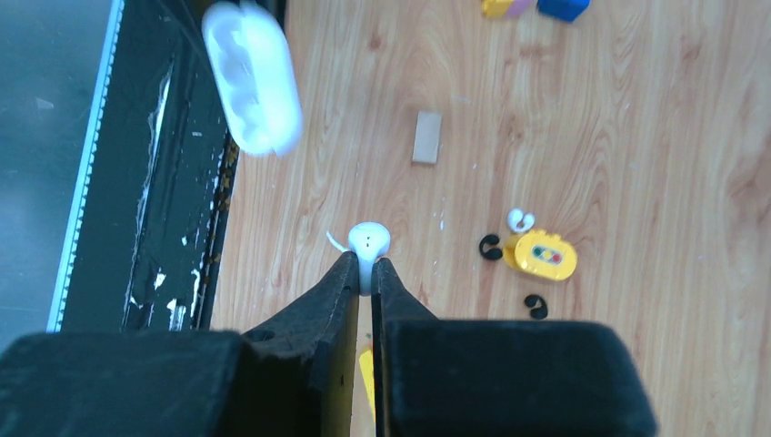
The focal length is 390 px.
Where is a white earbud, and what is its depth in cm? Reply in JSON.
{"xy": [367, 236], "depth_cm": 14.8}
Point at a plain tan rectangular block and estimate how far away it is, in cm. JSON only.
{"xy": [429, 118], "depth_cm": 38.9}
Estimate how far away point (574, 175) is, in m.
0.412
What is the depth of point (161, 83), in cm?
37.6
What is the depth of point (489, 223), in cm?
40.3
